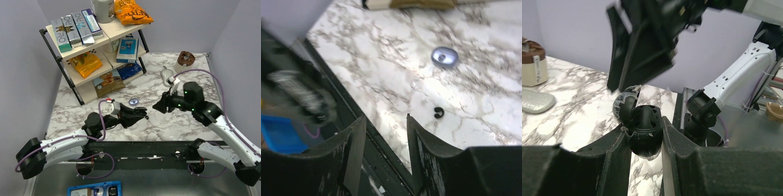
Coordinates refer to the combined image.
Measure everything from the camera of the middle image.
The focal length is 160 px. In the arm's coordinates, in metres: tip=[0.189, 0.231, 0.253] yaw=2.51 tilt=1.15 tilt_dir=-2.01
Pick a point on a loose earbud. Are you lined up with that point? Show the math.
Loose earbud: pixel (437, 113)
Spot straight below the gripper: (434, 130)
Error right in the picture ≈ 0.012 m
Error up in the picture ≈ 0.038 m
Picture right, in the arm's axes = (cos(yaw), sin(yaw)) = (cos(2.51), sin(2.51)) = (-0.807, 0.590)
Picture up, in the arm's axes = (-sin(yaw), cos(yaw)) = (-0.590, -0.807)
Move = error right * picture right + error up * picture up = 0.012 * (-0.807, 0.590) + 0.038 * (-0.590, -0.807) = (-0.032, -0.024) m
New position = tip + move = (0.189, 0.231) + (-0.032, -0.024) = (0.157, 0.207) m
Distance to move = sqrt((-0.032)^2 + (-0.024)^2) = 0.040 m
Lined up (within 0.02 m)? 0.040 >= 0.02, so no
